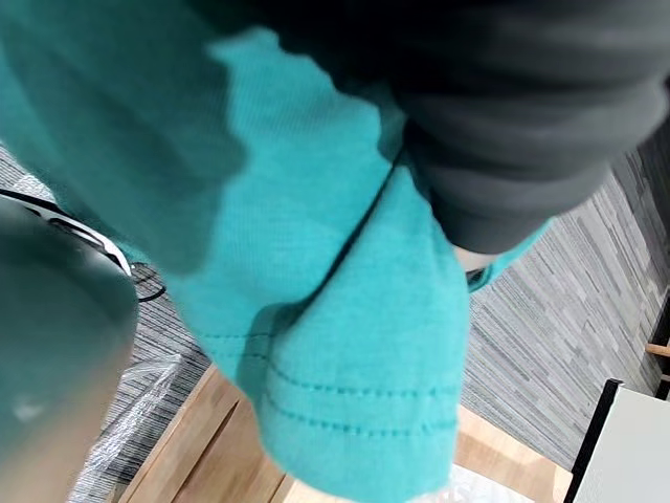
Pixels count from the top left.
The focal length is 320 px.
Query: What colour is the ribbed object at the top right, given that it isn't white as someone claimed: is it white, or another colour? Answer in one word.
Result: Black
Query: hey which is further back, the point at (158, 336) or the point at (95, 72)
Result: The point at (158, 336).
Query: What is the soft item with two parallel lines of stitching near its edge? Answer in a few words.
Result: A teal piece of fabric
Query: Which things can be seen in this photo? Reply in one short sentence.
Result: A piece of cloth, a ribbed black object, some wooden boards, clear plastic and a grey patterned floor are in view.
